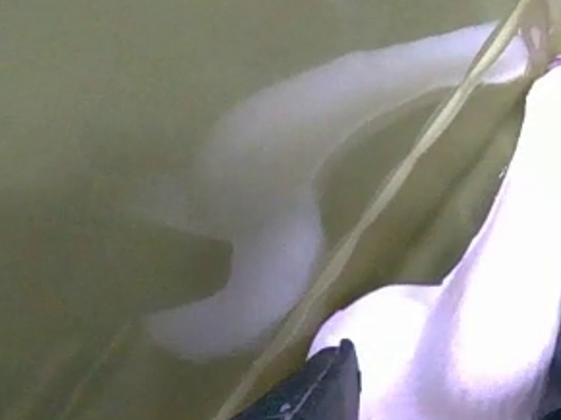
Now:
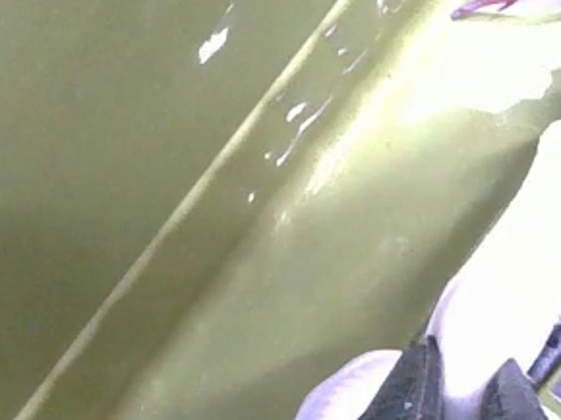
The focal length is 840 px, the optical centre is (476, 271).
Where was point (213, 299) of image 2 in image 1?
hidden
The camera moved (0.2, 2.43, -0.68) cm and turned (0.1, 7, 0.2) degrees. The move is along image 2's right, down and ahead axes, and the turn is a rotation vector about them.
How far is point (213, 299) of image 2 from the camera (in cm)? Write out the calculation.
Match in image 1: hidden, so can't triangulate
Depth ≈ 19.6 cm
